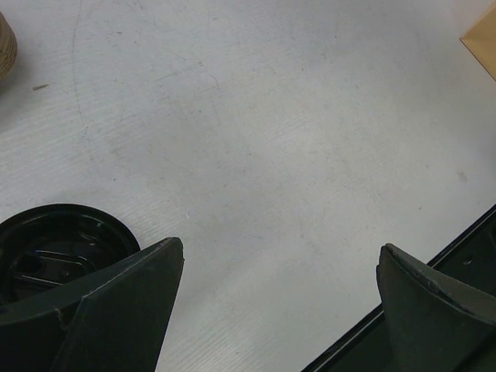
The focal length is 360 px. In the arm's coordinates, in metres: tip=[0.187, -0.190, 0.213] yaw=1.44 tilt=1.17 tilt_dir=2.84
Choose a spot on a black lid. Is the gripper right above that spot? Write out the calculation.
Black lid: pixel (53, 245)
Where the gripper would land: (209, 277)
Gap right in the picture ≈ -0.114 m
Gap up in the picture ≈ 0.014 m
Picture right, in the arm's axes = (cos(yaw), sin(yaw)) = (cos(1.44), sin(1.44)) = (0.130, 0.991)
Picture up, in the arm's axes = (-sin(yaw), cos(yaw)) = (-0.991, 0.130)
Move = gap right × picture right + gap up × picture up = -0.114 × (0.130, 0.991) + 0.014 × (-0.991, 0.130) = (-0.029, -0.111) m
New position = tip + move = (0.187, -0.190) + (-0.029, -0.111) = (0.158, -0.301) m
Distance to move = √((-0.029)² + (-0.111)²) = 0.115 m
Lined up (within 0.02 m)? 0.115 ≥ 0.02, so no
